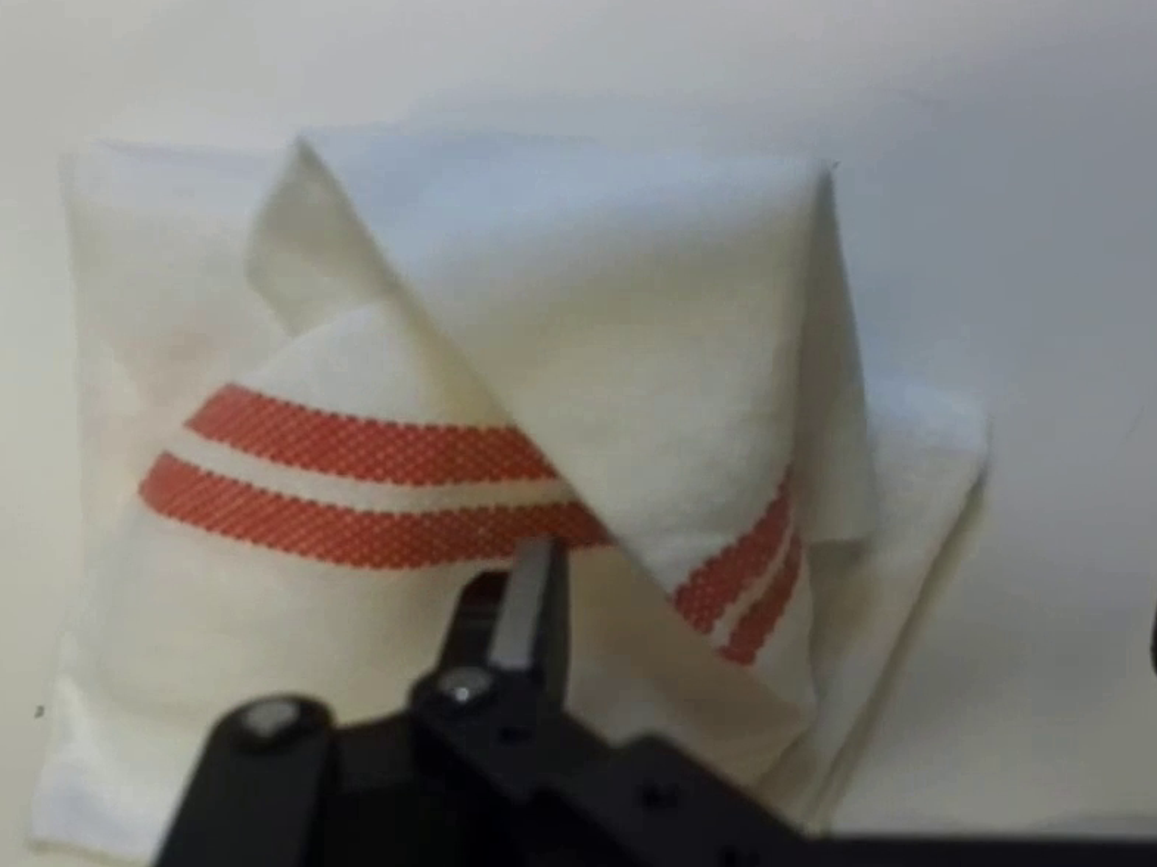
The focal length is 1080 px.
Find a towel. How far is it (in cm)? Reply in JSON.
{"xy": [454, 345], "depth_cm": 14.0}
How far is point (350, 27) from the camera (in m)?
0.20
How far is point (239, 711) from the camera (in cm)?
10.8
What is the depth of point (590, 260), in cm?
13.9
